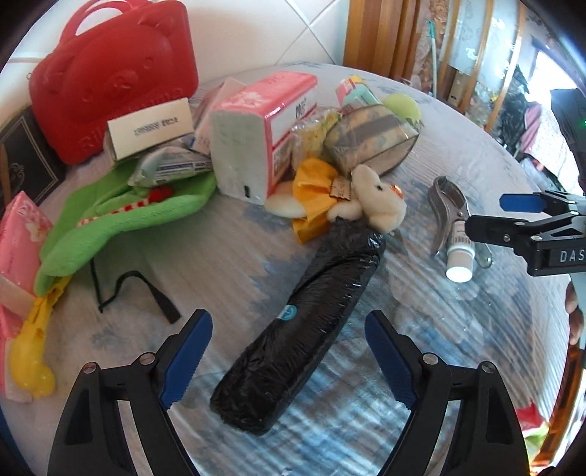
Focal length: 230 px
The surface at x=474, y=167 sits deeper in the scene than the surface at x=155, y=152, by 111 mm.
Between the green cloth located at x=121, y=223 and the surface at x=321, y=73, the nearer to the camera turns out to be the green cloth located at x=121, y=223.
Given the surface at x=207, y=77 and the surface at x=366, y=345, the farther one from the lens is the surface at x=207, y=77.
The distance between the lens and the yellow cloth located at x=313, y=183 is 161 mm.
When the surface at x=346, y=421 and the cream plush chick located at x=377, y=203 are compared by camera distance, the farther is the cream plush chick located at x=377, y=203.
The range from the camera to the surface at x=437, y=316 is 142 mm.
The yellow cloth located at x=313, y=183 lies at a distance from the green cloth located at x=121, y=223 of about 134 mm.
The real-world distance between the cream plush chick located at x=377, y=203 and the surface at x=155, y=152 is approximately 179 mm.
